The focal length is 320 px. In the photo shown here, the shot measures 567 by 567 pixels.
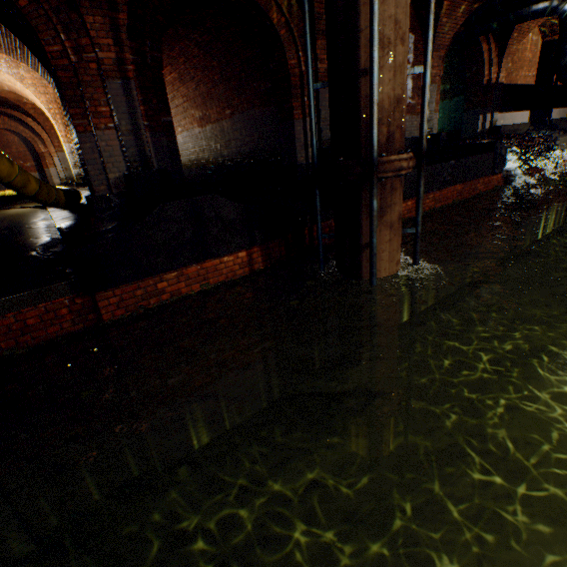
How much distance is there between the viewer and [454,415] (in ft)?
23.7

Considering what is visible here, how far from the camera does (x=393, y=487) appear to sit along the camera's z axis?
597cm

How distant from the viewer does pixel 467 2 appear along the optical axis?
9.70 metres

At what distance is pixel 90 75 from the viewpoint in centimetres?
536

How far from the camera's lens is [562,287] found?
1212 cm

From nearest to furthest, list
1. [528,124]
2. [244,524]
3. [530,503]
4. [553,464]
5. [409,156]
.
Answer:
[409,156] → [244,524] → [530,503] → [553,464] → [528,124]

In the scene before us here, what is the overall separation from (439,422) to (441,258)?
499cm

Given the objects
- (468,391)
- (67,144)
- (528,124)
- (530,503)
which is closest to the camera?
(530,503)

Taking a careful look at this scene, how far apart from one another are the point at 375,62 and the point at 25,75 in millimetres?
13885

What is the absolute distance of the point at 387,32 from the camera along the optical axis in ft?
12.4

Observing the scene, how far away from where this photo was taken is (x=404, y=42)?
3.95 metres

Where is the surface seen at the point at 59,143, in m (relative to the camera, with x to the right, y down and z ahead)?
(-12.22, -7.62, 17.01)

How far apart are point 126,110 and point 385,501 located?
8456 millimetres

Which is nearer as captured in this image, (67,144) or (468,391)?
(468,391)

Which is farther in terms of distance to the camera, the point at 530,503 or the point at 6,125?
the point at 6,125

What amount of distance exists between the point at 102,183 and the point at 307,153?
5.12 meters

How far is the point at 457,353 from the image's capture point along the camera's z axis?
29.5 feet

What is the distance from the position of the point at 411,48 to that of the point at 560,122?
15.0m

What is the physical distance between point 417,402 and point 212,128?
40.1 ft

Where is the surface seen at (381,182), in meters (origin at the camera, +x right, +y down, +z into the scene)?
(1.34, -1.38, 4.41)

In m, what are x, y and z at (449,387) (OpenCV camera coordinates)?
(4.07, 2.57, 7.98)

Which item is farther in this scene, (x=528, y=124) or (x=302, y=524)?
(x=528, y=124)

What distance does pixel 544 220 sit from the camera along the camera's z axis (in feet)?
48.8
